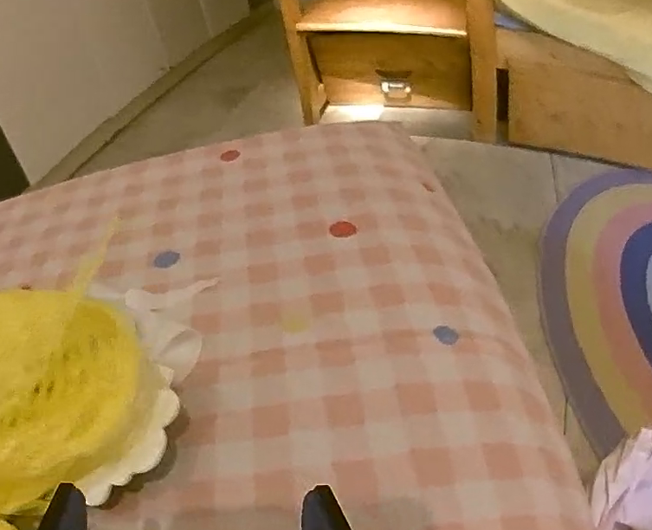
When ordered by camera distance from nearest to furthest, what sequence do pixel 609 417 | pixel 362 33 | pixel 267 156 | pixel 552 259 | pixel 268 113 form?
pixel 267 156 → pixel 609 417 → pixel 552 259 → pixel 362 33 → pixel 268 113

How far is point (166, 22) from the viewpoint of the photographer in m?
1.728

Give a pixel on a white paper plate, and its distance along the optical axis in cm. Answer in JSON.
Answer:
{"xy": [143, 446], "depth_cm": 17.1}

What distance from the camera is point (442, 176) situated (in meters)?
1.145

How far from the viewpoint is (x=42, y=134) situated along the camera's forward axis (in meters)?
1.258

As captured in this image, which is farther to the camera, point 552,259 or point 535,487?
point 552,259

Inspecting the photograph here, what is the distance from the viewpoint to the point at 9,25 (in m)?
1.084

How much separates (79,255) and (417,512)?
0.827ft

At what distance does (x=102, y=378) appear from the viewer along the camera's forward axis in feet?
0.548

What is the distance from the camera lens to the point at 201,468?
187 millimetres

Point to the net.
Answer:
(21,394)

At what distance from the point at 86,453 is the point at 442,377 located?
0.142 meters

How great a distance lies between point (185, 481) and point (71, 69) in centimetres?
146.1

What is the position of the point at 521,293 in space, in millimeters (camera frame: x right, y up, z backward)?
(330, -34, -856)

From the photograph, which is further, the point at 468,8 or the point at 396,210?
the point at 468,8

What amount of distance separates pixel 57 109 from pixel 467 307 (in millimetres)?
1382

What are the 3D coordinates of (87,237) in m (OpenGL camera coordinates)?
(-0.153, 0.021, -0.324)

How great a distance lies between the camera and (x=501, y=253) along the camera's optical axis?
935mm

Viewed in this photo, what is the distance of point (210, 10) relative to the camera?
1996mm
